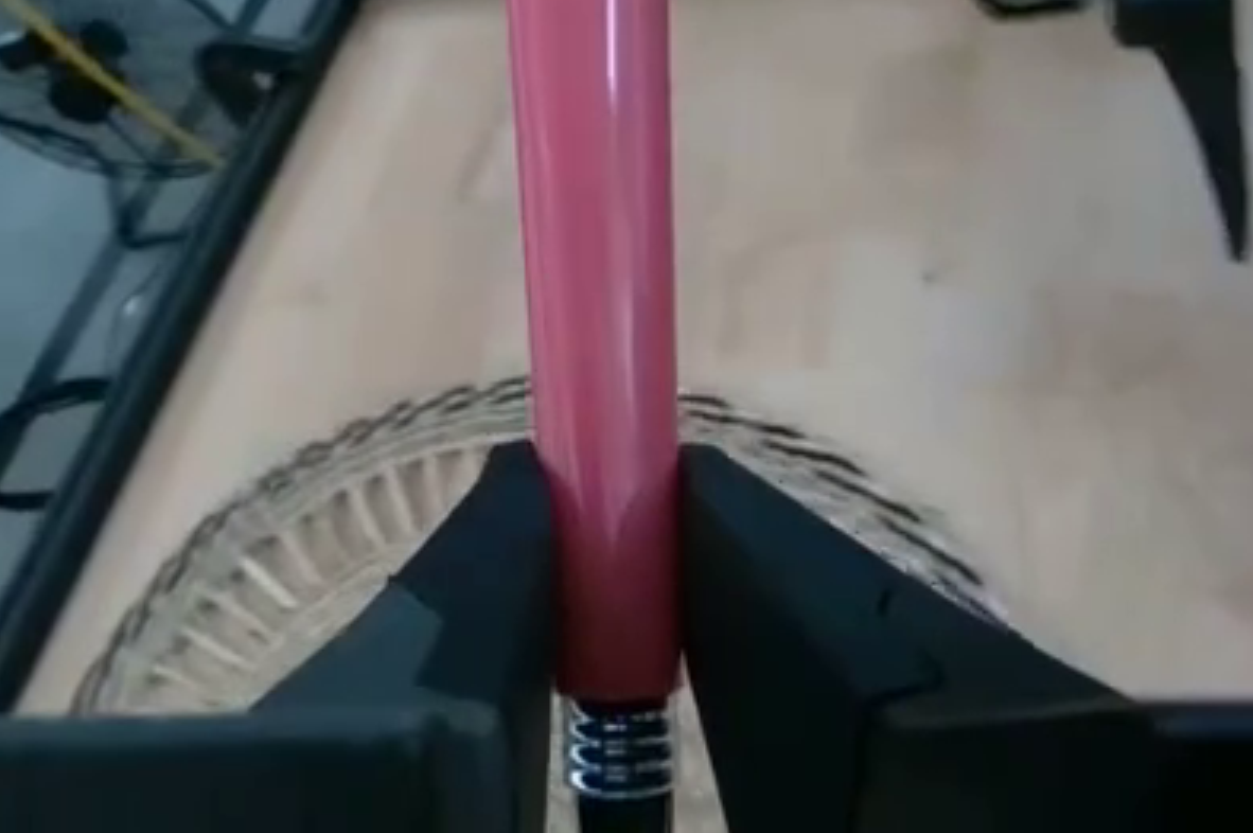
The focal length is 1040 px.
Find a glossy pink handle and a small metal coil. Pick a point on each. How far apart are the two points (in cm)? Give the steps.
Glossy pink handle: at (593, 138), depth ≈ 9.4 cm
Small metal coil: at (612, 745), depth ≈ 9.4 cm
Gap across the image ≈ 5.5 cm
Depth gap = 9.4 − 9.4 = 0.0 cm
Distance = √(gap across the image² + depth gap²) = √(5.5² + 0.0²) = 5.5 cm
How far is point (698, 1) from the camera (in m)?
0.518
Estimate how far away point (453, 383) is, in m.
0.441
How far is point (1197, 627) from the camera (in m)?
0.299
